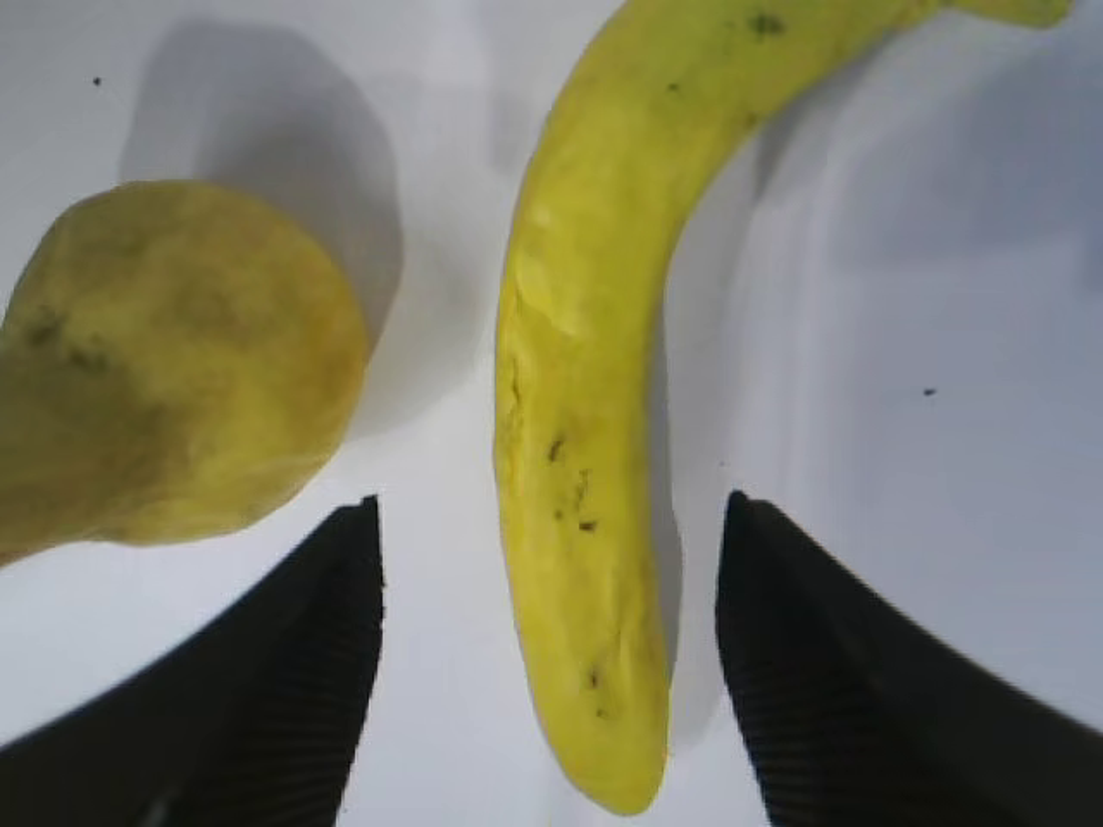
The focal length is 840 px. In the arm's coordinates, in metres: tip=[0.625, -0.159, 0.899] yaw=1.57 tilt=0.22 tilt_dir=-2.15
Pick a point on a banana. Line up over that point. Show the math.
Banana: pixel (579, 466)
Spot straight below the gripper: (581, 455)
Gap right in the image ~ 0.000 m
Gap up in the image ~ -0.002 m
Image right, in the arm's axes = (cos(yaw), sin(yaw)) = (cos(1.57), sin(1.57)) = (0.001, 1.000)
Image up, in the arm's axes = (-sin(yaw), cos(yaw)) = (-1.000, 0.001)
Move = gap right * image right + gap up * image up = 0.000 * (0.001, 1.000) + (-0.002) * (-1.000, 0.001) = (0.002, 0.000) m
New position = tip + move = (0.625, -0.159) + (0.002, 0.000) = (0.627, -0.159) m
Distance to move = sqrt(0.002**2 + 0.000**2) = 0.002 m
Already lined up (within 0.02 m)? 0.002 < 0.02, so yes
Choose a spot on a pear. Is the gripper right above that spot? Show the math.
Pear: pixel (171, 395)
Spot straight below the gripper: (581, 455)
Gap right in the image ~ -0.066 m
Gap up in the image ~ 0.015 m
Image right, in the arm's axes = (cos(yaw), sin(yaw)) = (cos(1.57), sin(1.57)) = (0.001, 1.000)
Image up, in the arm's axes = (-sin(yaw), cos(yaw)) = (-1.000, 0.001)
Move = gap right * image right + gap up * image up = -0.066 * (0.001, 1.000) + 0.015 * (-1.000, 0.001) = (-0.015, -0.066) m
New position = tip + move = (0.625, -0.159) + (-0.015, -0.066) = (0.610, -0.225) m
Distance to move = sqrt((-0.015)**2 + (-0.066)**2) = 0.068 m
Lined up (within 0.02 m)? 0.068 >= 0.02, so no
